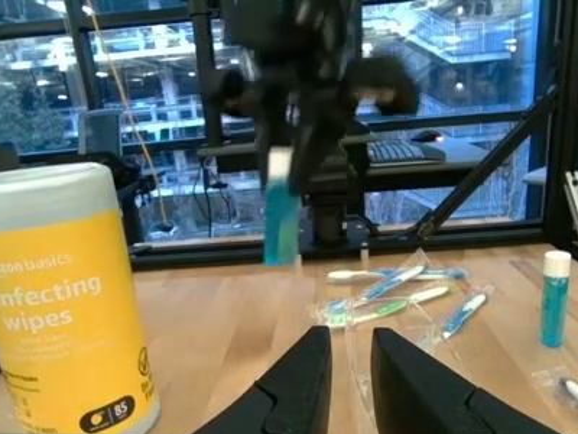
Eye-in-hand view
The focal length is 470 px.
[request] Which direction in the image, down or up, should the yellow cylindrical canister near x=35, y=216 be moved toward the toothbrush near x=453, y=326?
[reply] down
[request] How should the gripper move laterally to line up with the small blue bottle near x=558, y=261: to the right or to the left?
[reply] right
[request] If the toothbrush near x=453, y=326 stays put, does the gripper need to shift left to align with it? Reply YES or NO.
[reply] NO.
[request] From the yellow cylindrical canister near x=35, y=216, in which camera directions and by how much does the small blue bottle near x=558, y=261 lie? Left/right, up/down, forward/back please. Give it in inches. Round it. Count right and down and forward as positive.
[reply] [16, 1, 6]
[request] The yellow cylindrical canister near x=35, y=216 doesn't move, so does the toothbrush near x=453, y=326 have to travel farther from the camera or closer to the camera to get to it?
[reply] closer
